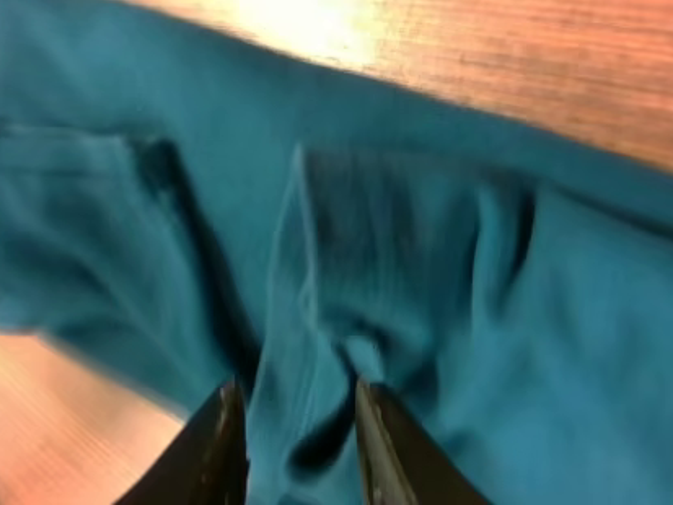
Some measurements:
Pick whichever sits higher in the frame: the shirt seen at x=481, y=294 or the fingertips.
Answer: the shirt seen at x=481, y=294
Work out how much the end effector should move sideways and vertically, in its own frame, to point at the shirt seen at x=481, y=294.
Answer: right: 5.4 centimetres and down: 2.5 centimetres
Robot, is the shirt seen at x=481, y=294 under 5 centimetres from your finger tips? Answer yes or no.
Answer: no
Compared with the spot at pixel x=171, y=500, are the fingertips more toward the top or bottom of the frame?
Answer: top
